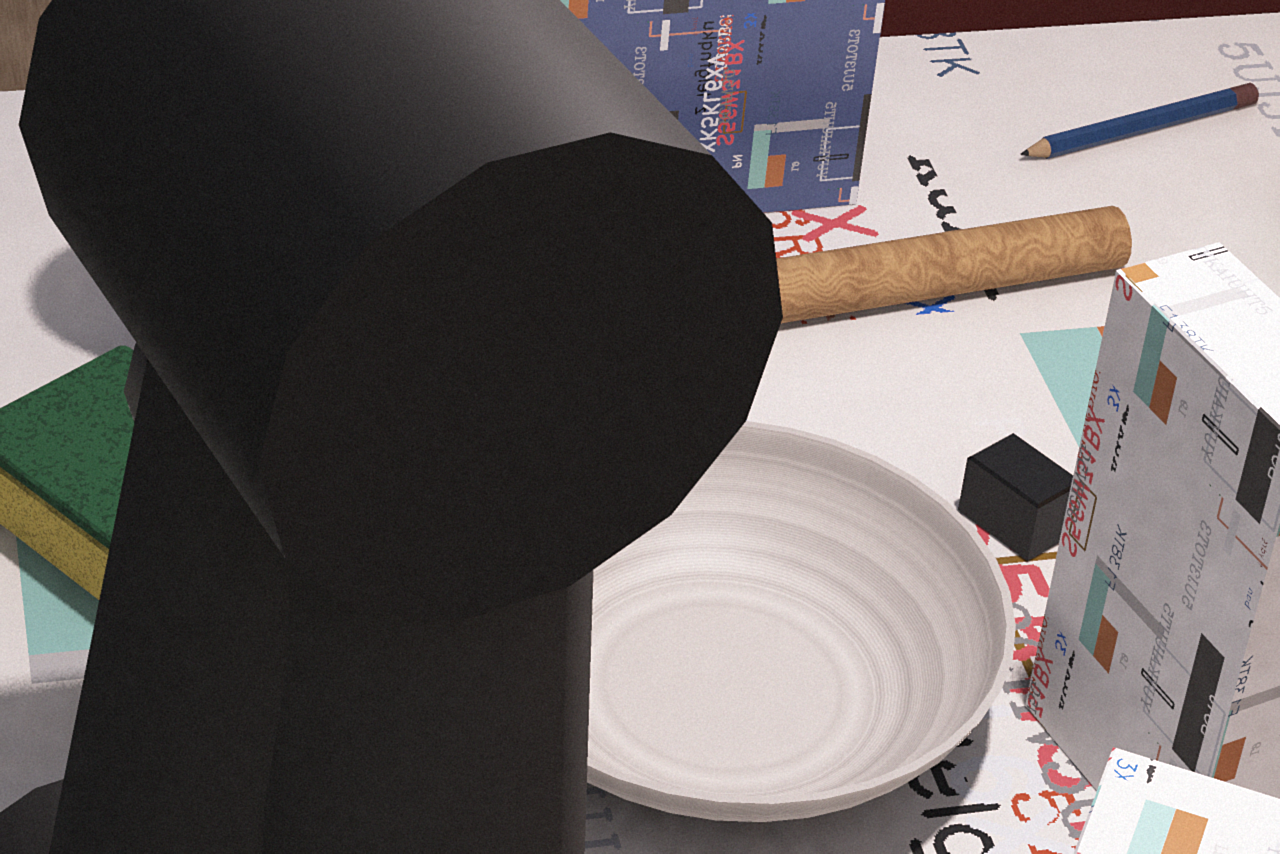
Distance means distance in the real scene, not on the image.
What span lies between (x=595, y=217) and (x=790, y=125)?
73.9cm

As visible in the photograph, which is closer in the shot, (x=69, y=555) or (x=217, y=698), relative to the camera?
(x=217, y=698)

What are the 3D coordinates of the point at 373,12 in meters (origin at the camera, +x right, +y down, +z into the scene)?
(-0.043, -0.067, 0.498)

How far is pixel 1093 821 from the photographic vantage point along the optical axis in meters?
0.722

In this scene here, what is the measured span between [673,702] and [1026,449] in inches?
6.76

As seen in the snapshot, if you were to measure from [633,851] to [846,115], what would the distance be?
373 millimetres

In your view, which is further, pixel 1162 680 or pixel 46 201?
pixel 1162 680

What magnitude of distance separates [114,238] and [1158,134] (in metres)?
0.854

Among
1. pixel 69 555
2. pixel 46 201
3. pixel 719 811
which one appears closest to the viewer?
pixel 46 201

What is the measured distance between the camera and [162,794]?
596 millimetres

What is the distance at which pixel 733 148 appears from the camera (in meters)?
1.215

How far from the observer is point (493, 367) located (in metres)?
0.493

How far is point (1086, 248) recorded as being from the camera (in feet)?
3.954

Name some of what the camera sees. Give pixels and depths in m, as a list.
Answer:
- pencil (1144,121): 1.300 m

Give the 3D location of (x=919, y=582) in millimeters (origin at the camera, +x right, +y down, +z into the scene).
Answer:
(95, 53, 1039)

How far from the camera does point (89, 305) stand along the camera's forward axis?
1162 mm

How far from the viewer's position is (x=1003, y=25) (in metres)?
2.611

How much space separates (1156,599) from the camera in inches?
36.90
